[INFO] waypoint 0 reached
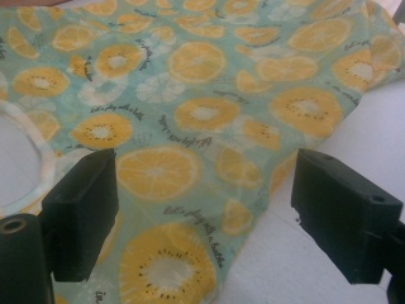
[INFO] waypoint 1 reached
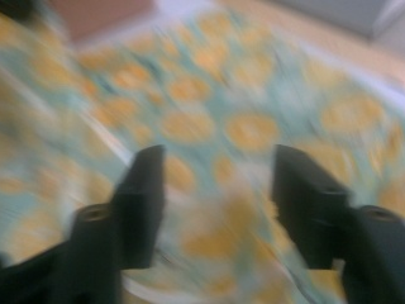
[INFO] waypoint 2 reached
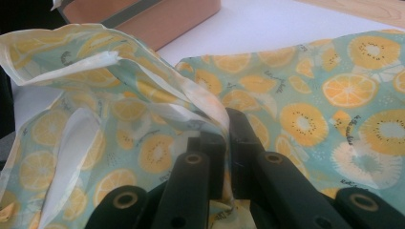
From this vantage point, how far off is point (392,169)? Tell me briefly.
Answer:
Depth: 161 mm.
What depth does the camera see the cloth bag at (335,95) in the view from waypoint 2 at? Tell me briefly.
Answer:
221 mm or so.
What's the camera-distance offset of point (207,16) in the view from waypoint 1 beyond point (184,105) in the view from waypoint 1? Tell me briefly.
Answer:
Close to 129 mm.
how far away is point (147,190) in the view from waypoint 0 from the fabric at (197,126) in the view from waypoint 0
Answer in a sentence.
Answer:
My estimate is 58 mm.
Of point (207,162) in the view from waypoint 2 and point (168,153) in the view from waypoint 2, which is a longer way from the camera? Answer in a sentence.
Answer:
Point (168,153) in the view from waypoint 2 is farther.
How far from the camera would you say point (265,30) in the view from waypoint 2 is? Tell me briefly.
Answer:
About 328 mm from the camera.
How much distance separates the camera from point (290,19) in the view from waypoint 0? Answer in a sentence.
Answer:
I'd estimate 308 mm.
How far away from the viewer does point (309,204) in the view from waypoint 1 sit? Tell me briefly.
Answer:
78 mm or so.
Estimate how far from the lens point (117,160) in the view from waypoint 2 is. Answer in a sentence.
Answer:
The depth is 235 mm.
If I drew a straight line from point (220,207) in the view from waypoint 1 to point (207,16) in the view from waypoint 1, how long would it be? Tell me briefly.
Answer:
About 306 mm.
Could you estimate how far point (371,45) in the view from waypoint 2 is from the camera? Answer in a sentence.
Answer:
It's about 231 mm away.
